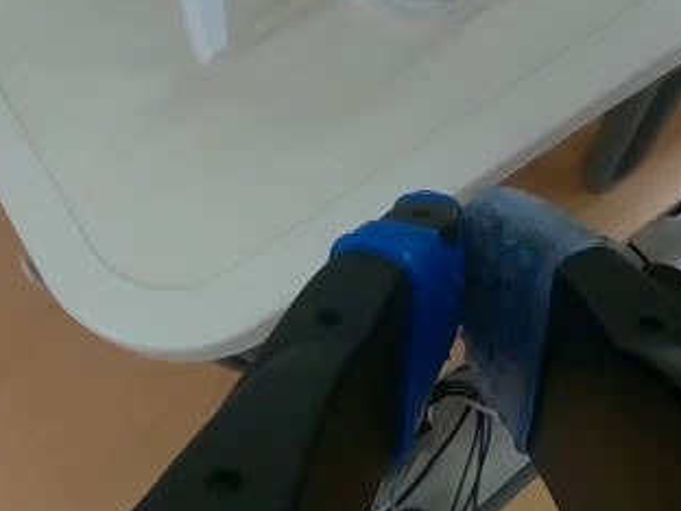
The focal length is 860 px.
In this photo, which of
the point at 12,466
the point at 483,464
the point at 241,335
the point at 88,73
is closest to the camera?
the point at 241,335

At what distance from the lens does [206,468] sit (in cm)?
7.3

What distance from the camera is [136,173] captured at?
0.324 m

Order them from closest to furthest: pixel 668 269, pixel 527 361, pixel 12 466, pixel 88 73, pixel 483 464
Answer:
pixel 527 361
pixel 88 73
pixel 668 269
pixel 12 466
pixel 483 464

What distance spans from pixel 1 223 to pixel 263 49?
1.026 ft

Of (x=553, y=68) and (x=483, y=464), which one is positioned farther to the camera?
(x=483, y=464)

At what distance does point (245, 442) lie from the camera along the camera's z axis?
0.075 metres

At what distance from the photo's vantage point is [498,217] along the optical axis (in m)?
0.120

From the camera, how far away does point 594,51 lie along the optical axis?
0.321 m

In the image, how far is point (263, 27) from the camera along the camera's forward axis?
1.110 feet

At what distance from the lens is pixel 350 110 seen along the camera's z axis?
1.068 ft

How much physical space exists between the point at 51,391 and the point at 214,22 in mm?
313

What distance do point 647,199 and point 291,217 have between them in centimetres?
30.1

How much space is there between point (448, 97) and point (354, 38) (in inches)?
1.76

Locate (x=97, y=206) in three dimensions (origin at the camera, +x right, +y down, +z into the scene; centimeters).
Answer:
(-8.9, -1.8, 32.1)

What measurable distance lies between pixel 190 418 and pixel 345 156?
26.7 centimetres

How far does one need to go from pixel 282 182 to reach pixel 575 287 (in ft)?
0.747

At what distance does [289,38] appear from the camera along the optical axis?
13.23 inches

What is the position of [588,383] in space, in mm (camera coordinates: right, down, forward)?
(28, 14, 98)

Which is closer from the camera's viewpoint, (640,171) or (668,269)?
(668,269)

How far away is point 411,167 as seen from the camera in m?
0.318

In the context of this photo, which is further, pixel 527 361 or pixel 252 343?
pixel 252 343

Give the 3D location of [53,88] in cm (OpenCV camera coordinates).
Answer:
(-11.1, -6.5, 33.4)
